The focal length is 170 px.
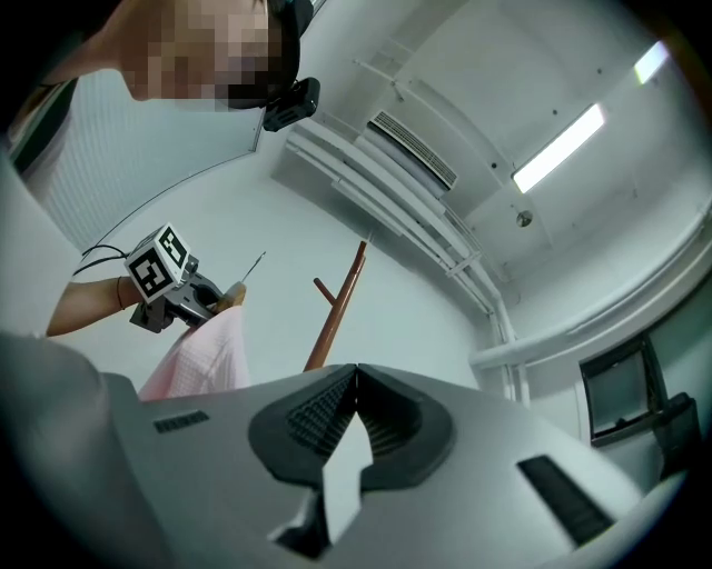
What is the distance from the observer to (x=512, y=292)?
1.43 meters

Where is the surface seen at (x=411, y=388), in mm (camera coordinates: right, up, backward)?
(25, -48, -69)

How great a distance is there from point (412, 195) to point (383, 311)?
0.91 m

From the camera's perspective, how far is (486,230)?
141.0cm

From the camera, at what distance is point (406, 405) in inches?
2.47

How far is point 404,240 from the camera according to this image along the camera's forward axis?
167.4 cm

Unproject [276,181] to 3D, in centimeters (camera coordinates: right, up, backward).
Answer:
(-70.5, 91.0, -125.4)

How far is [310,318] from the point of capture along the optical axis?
2.782 feet

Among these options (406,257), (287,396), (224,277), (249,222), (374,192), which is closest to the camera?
(287,396)

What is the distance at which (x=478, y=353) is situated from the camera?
133.5 centimetres

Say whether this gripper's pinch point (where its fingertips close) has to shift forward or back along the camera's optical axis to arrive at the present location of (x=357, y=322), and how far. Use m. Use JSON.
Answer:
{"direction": "forward", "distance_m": 0.887}

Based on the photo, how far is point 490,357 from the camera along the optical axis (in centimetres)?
123.8

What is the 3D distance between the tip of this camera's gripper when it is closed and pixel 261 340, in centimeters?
73.6

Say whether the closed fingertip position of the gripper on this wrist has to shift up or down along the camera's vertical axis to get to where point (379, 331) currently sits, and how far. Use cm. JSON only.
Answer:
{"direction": "down", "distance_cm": 24.4}

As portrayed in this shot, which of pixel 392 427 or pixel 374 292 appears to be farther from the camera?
pixel 374 292

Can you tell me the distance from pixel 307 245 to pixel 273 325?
1.902 feet

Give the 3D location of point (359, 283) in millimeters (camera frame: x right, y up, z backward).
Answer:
(21, 9, -1150)

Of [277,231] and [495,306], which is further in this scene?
[495,306]

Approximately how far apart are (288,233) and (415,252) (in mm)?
1241

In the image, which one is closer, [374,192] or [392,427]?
[392,427]

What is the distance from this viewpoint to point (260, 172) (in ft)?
3.87

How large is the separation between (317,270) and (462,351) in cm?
144.6

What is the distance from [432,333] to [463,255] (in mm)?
740

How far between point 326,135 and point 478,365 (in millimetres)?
2392

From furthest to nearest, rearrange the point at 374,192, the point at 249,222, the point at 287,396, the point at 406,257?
1. the point at 406,257
2. the point at 374,192
3. the point at 249,222
4. the point at 287,396

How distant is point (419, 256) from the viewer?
1697mm

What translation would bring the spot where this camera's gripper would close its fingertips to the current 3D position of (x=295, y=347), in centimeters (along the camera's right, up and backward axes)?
(-28.2, -23.9, -63.1)
